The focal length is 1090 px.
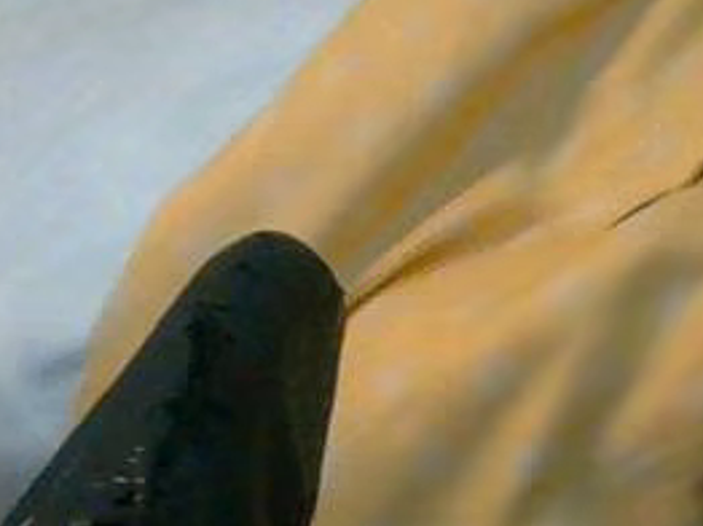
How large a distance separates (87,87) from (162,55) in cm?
3.9

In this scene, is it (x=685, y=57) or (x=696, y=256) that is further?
(x=685, y=57)

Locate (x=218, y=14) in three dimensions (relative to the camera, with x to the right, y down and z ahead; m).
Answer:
(-0.069, -0.131, 0.585)

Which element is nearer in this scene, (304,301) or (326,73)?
(304,301)

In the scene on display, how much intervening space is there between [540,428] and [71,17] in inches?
18.46

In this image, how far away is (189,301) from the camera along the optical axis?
0.303ft

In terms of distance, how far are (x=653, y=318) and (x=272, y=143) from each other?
124 millimetres

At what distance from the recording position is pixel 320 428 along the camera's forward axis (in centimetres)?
9.9

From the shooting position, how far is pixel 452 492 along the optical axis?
281mm

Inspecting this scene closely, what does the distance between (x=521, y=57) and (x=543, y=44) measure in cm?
1.1

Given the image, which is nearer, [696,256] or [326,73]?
[696,256]

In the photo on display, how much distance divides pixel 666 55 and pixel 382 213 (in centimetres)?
12.0

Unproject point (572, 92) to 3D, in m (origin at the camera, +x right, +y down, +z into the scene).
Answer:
(0.072, -0.056, 0.349)

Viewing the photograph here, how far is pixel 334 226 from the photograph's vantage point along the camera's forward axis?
0.31m

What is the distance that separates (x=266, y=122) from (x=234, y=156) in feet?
0.05

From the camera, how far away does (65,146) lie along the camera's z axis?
0.52 m

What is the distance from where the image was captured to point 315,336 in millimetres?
99

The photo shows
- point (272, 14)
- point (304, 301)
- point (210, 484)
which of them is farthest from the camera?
point (272, 14)

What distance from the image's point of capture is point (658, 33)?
361 millimetres

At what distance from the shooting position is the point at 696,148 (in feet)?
1.06

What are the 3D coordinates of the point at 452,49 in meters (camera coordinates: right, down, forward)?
(0.031, -0.065, 0.331)

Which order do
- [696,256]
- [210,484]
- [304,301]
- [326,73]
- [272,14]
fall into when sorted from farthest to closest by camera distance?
[272,14] → [326,73] → [696,256] → [304,301] → [210,484]

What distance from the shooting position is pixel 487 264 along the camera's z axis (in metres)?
0.31
